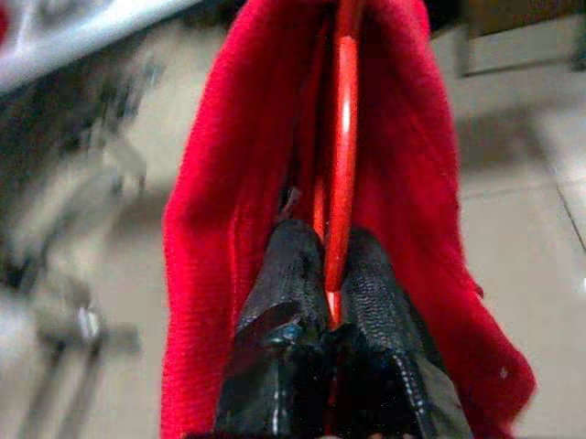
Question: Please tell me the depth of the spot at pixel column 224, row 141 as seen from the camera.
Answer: 8.5 centimetres

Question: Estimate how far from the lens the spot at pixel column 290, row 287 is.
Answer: 6.4 centimetres

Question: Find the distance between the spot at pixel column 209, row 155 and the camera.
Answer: 8.4 centimetres

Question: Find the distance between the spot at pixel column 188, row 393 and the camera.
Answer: 7.9 centimetres

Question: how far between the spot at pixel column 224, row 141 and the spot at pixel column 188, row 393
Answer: 5.5 centimetres

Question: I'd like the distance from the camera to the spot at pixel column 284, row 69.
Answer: 8.8 centimetres

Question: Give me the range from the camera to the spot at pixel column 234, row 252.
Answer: 8.9 centimetres

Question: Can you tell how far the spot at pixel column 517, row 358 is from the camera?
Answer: 9.6 centimetres

